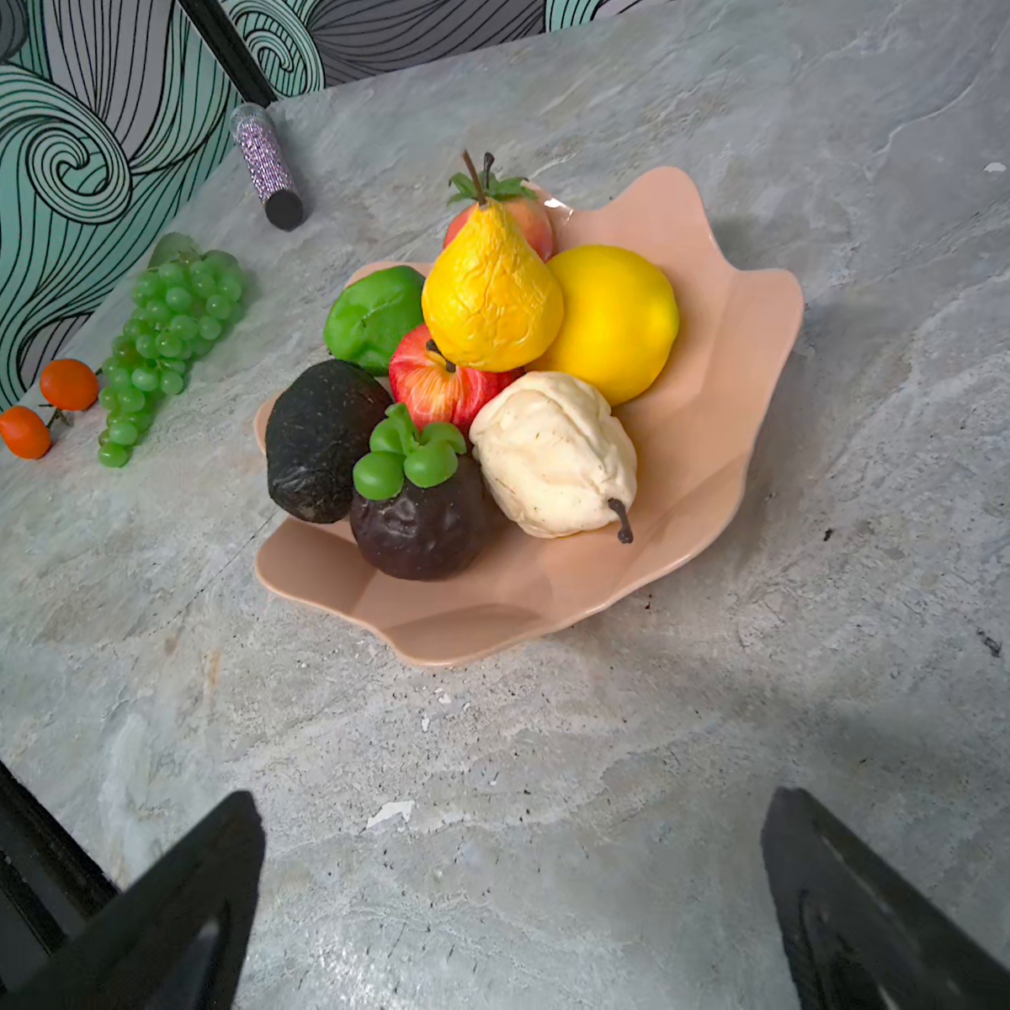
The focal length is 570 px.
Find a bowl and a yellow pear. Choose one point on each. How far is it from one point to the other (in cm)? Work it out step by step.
Bowl: pixel (712, 419), depth ≈ 23.1 cm
Yellow pear: pixel (489, 297), depth ≈ 21.6 cm
Gap in the image plane ≈ 9.9 cm
Depth gap = 23.1 − 21.6 = 1.5 cm
Distance = √(gap in the image plane² + depth gap²) = √(9.9² + 1.5²) = 10.0 cm
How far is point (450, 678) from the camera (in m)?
0.258
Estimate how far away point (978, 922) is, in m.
0.161
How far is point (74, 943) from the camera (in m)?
0.061
